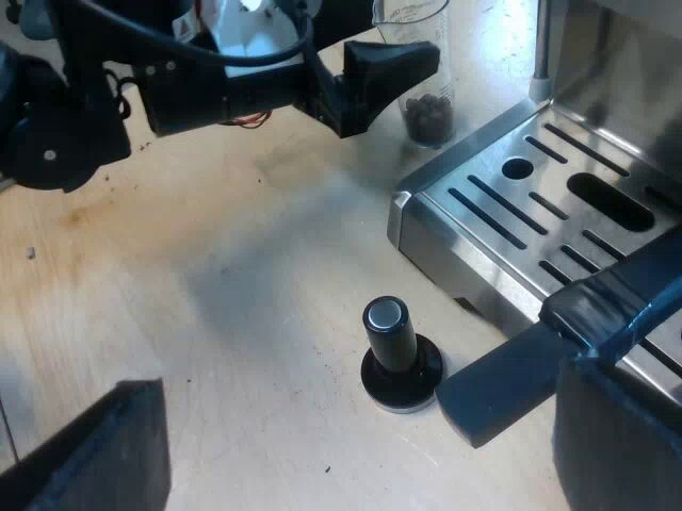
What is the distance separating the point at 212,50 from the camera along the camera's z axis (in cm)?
37.5

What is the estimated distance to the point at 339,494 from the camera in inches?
14.21

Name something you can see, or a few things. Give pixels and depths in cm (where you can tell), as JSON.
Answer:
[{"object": "black knob", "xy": [396, 357], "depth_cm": 35.9}, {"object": "measuring glass", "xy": [429, 89]}]

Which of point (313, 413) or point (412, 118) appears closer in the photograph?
point (313, 413)

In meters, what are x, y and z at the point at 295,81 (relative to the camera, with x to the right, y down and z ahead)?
(-0.035, -0.118, 0.413)

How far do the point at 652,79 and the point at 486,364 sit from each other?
22.4 cm

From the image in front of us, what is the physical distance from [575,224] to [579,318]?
0.170m

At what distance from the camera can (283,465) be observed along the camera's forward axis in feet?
1.240

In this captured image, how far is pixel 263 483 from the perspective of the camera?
374 mm

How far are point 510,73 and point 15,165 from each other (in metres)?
0.388

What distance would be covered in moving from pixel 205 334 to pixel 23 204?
0.251 meters

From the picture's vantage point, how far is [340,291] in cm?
44.6

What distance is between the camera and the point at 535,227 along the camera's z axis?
375 mm

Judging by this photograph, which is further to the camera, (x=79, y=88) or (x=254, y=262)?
(x=254, y=262)

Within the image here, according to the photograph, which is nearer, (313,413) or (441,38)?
(313,413)

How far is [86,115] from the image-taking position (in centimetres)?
34.0

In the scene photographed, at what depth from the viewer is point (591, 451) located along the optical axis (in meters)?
0.097

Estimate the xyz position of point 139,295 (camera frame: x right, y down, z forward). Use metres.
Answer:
(-0.156, 0.021, 0.484)
